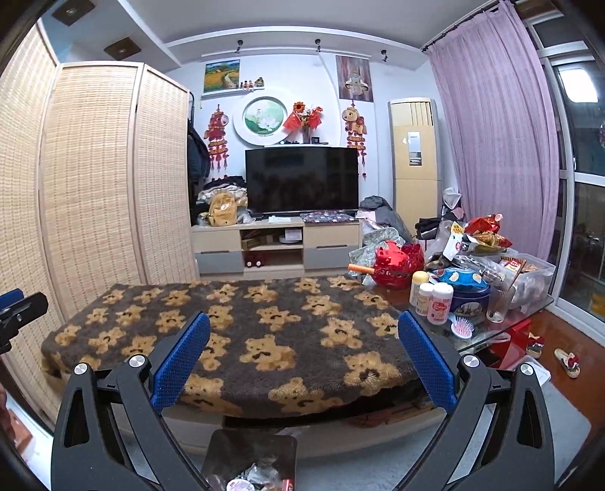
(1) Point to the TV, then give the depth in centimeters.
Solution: <303, 179>, 213.4 cm
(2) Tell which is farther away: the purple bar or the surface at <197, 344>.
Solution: Not in this picture
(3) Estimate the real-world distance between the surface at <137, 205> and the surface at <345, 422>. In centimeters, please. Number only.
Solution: 117.8
